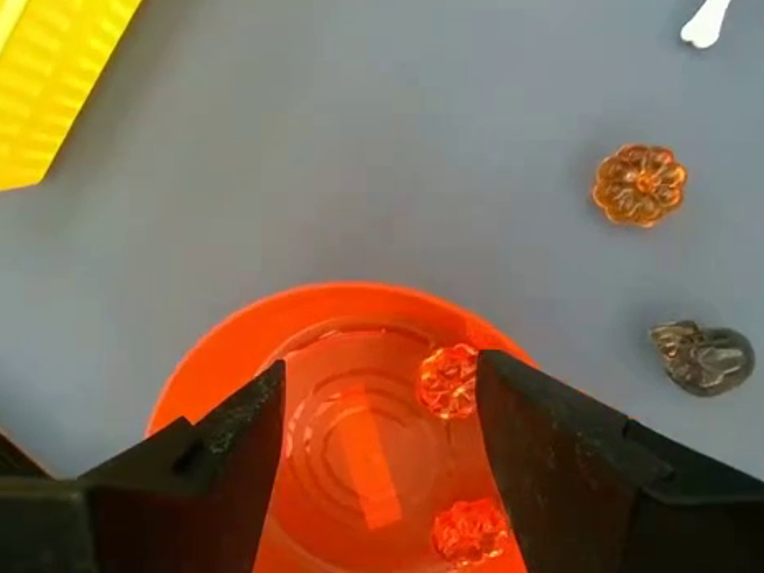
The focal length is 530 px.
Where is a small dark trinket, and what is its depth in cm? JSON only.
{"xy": [705, 353], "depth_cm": 14.5}
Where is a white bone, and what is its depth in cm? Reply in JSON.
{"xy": [702, 28], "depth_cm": 14.7}
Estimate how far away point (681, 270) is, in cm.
15.6
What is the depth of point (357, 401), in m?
0.176
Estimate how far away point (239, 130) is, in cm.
18.0
